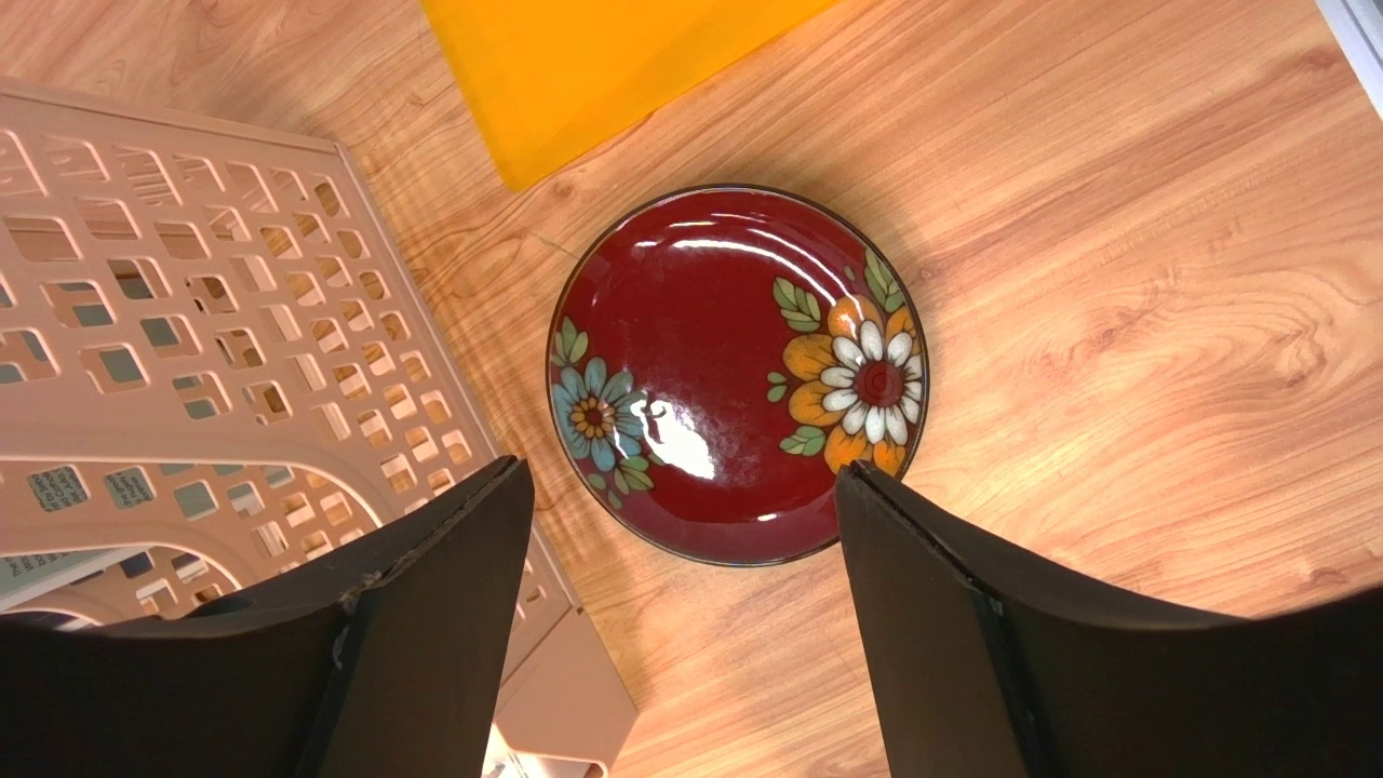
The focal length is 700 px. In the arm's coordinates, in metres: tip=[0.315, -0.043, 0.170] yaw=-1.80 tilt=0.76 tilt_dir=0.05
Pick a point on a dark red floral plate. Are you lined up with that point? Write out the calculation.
Dark red floral plate: pixel (714, 358)
Where the gripper would land if it went straight down: (775, 374)
Gap right in the image ≈ -0.025 m
Gap up in the image ≈ 0.006 m
Image right, in the arm's axes = (cos(yaw), sin(yaw)) = (cos(-1.80), sin(-1.80)) = (-0.227, -0.974)
Image up, in the arm's axes = (-sin(yaw), cos(yaw)) = (0.974, -0.227)
Move = gap right * image right + gap up * image up = -0.025 * (-0.227, -0.974) + 0.006 * (0.974, -0.227) = (0.012, 0.023) m
Goal = tip + move = (0.315, -0.043) + (0.012, 0.023) = (0.327, -0.020) m
Distance to move = sqrt(0.012^2 + 0.023^2) = 0.026 m
Lined up (within 0.02 m)? 0.026 >= 0.02, so no
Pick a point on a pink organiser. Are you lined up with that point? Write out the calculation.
Pink organiser: pixel (164, 326)
Where the gripper would land if it went straight down: (775, 374)
Gap right in the image ≈ -0.174 m
Gap up in the image ≈ 0.027 m
Image right, in the arm's axes = (cos(yaw), sin(yaw)) = (cos(-1.80), sin(-1.80)) = (-0.227, -0.974)
Image up, in the arm's axes = (-sin(yaw), cos(yaw)) = (0.974, -0.227)
Move = gap right * image right + gap up * image up = -0.174 * (-0.227, -0.974) + 0.027 * (0.974, -0.227) = (0.066, 0.163) m
Goal = tip + move = (0.315, -0.043) + (0.066, 0.163) = (0.381, 0.120) m
Distance to move = sqrt(0.066^2 + 0.163^2) = 0.176 m
Lined up (within 0.02 m)? 0.176 >= 0.02, so no
